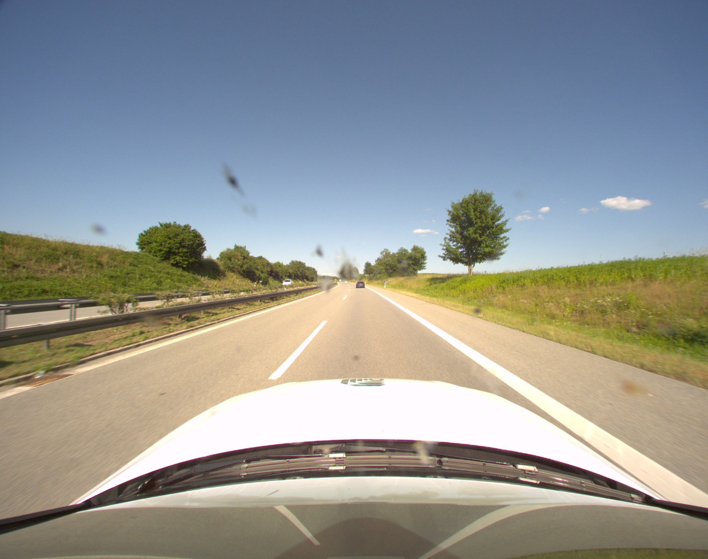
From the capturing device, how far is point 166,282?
31.8 m

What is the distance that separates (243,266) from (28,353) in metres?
54.6

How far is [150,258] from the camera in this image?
34821mm

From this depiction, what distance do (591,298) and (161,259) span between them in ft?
147

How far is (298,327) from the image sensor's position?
894 cm

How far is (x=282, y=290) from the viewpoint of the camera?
78.3 ft

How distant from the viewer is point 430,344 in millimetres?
6239

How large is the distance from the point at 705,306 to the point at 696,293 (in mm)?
1123

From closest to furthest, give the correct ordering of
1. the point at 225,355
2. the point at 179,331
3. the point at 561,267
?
the point at 225,355 → the point at 179,331 → the point at 561,267

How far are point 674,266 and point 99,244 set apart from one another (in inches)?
1802

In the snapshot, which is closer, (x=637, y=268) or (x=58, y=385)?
(x=58, y=385)

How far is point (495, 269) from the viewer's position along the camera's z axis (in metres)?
26.3

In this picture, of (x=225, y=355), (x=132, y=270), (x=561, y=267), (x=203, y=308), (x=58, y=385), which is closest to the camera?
(x=58, y=385)

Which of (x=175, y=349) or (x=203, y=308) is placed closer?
(x=175, y=349)

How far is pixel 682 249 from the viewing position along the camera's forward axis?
12962mm

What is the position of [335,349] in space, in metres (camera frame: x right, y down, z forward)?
(-0.52, 1.59, 5.96)

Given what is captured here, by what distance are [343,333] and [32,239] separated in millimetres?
30981

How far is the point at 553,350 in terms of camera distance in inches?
216

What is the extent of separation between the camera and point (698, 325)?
6.84 metres

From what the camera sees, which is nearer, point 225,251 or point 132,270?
point 132,270

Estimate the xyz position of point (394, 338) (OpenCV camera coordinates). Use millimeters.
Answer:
(936, 1583, 7073)

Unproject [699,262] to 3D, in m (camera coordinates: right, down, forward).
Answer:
(13.48, -0.60, 10.47)

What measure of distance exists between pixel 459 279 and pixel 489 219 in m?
6.80
